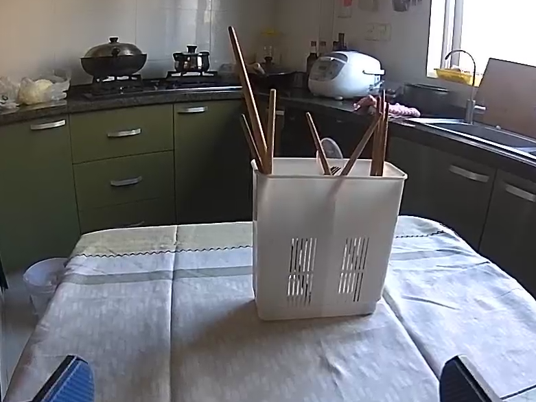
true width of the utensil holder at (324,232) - 14.0cm
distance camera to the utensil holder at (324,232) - 39.6cm
